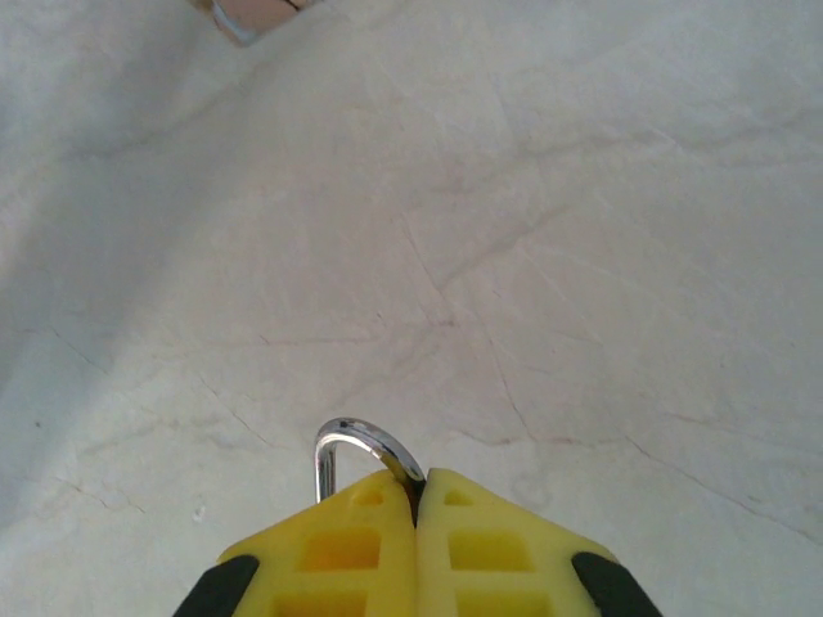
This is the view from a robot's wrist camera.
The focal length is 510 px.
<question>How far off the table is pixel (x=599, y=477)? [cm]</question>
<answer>Its height is 0 cm.</answer>
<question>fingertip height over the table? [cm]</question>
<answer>The drop is 12 cm.</answer>
